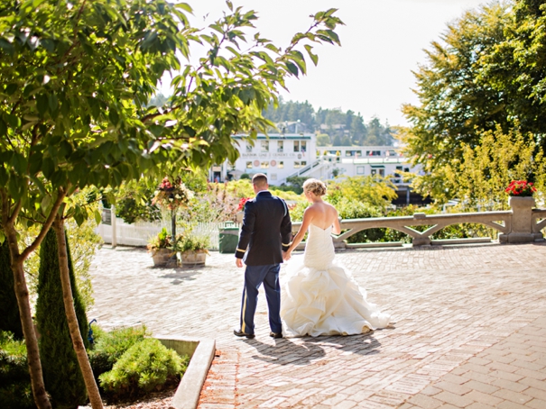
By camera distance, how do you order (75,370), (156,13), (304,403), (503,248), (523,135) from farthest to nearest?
1. (523,135)
2. (503,248)
3. (75,370)
4. (304,403)
5. (156,13)

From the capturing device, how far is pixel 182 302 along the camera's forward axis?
32.9 ft

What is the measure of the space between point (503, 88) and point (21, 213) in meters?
24.8

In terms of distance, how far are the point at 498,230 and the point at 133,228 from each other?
1365cm

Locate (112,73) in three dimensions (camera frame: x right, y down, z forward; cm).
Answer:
(-100, -82, 339)

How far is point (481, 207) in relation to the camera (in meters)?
19.1

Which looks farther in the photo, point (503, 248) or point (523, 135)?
point (523, 135)

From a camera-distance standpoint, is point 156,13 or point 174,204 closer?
point 156,13

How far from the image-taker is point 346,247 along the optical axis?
1649 centimetres

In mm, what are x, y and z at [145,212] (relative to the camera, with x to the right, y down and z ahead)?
(-5439, 329, 23197)

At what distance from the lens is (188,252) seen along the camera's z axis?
50.5 feet

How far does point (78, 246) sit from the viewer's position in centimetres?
866

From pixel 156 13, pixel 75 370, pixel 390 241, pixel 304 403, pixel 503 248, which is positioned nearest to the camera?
pixel 156 13

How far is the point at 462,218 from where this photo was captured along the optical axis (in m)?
16.0

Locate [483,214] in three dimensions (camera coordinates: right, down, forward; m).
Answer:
(6.07, 0.30, 15.82)

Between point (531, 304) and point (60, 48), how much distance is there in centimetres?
747

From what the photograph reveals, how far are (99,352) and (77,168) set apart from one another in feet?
13.3

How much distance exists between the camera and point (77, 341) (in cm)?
454

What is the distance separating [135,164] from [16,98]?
0.79 metres

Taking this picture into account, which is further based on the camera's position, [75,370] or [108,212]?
[108,212]

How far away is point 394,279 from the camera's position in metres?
11.1

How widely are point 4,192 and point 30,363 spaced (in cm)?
132

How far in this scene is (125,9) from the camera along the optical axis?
331cm
